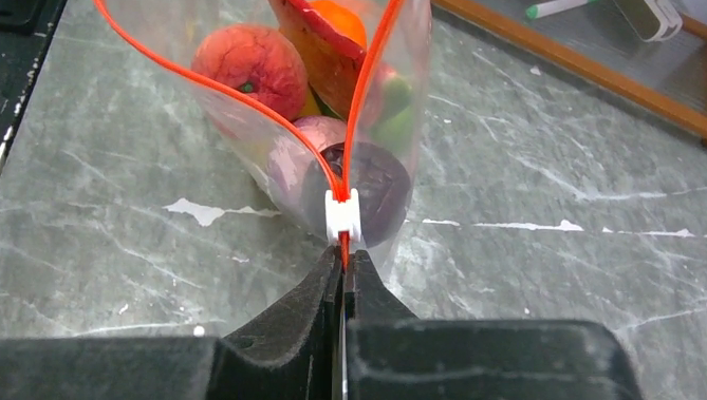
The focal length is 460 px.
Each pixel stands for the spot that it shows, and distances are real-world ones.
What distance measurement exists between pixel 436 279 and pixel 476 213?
0.069 m

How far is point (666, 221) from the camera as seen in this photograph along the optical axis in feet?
1.325

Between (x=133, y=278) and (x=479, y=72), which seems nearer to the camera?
(x=133, y=278)

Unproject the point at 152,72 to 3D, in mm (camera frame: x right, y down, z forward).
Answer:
(-158, -101, 364)

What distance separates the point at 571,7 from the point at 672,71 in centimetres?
13.3

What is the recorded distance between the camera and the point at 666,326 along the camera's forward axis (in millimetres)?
350

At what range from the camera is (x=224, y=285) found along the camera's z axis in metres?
0.295

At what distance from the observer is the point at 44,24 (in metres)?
0.362

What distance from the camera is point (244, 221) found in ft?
1.049

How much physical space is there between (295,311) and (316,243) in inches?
9.16

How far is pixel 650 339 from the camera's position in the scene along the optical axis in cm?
34.1

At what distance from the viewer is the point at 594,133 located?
0.439 metres

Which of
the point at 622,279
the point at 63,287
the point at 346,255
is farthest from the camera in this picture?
the point at 622,279

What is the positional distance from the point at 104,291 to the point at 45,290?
0.032 metres

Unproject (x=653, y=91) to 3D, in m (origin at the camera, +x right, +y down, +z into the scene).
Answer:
(0.302, -0.110, 0.451)

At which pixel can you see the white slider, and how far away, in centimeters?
(341,212), 13.3 centimeters

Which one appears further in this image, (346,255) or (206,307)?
(206,307)

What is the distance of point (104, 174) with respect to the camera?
0.314m
